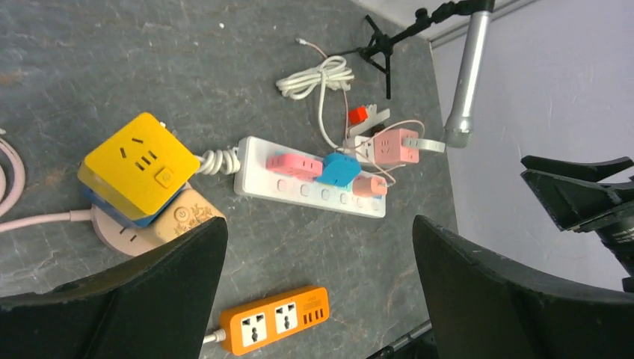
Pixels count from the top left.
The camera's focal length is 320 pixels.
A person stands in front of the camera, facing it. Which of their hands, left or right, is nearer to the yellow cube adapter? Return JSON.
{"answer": "right"}
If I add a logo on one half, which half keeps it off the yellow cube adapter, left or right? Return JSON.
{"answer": "right"}
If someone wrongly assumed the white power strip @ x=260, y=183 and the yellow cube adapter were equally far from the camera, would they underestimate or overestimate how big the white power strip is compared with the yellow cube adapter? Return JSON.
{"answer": "underestimate"}
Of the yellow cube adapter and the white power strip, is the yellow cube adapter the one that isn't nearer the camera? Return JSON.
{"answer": "no"}
